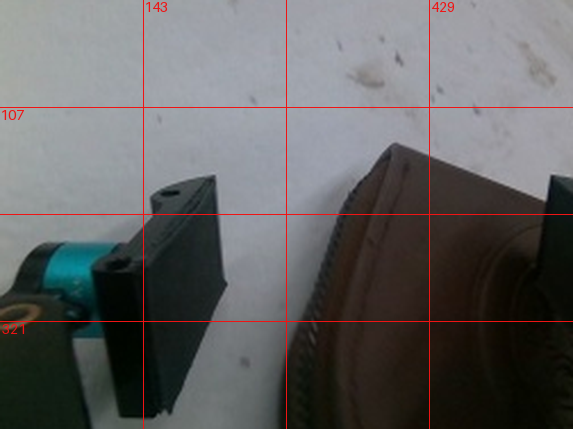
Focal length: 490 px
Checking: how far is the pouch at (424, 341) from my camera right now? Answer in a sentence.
It's roughly 0.089 meters from the lens.
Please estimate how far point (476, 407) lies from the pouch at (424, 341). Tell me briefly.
Best guess: 0.015 meters.
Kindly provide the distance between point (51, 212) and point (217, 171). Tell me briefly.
Just about 0.035 meters.
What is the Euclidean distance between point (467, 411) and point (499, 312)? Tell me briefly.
About 0.021 meters, straight-line.
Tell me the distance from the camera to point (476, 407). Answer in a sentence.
The depth is 0.086 meters.
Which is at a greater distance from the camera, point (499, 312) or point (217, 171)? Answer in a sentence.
That would be point (217, 171).
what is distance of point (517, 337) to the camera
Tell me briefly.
Somewhere near 0.093 meters.
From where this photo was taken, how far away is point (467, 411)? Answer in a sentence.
Point (467, 411) sits about 0.085 meters away.
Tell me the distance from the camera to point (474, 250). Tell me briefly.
Depth: 0.100 meters.
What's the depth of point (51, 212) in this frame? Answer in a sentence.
Its depth is about 0.102 meters.
